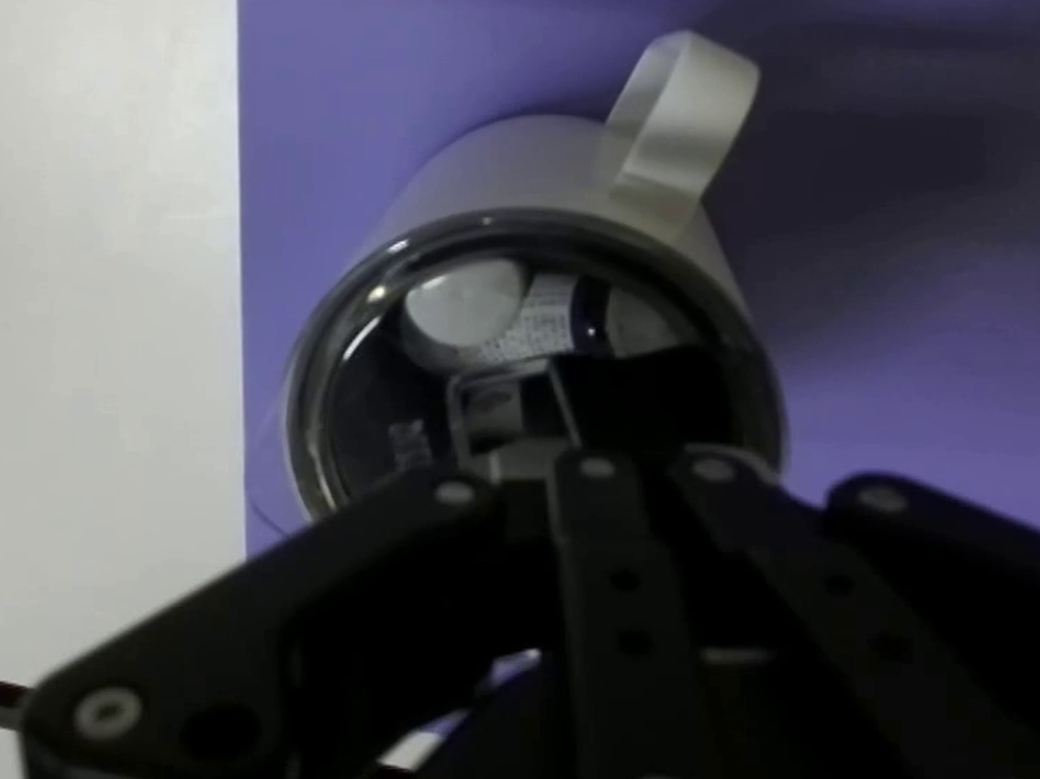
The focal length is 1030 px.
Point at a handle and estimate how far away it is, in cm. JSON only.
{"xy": [679, 114], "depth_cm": 16.9}
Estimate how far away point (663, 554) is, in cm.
10.2
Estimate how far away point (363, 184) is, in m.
0.262
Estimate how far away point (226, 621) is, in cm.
9.7
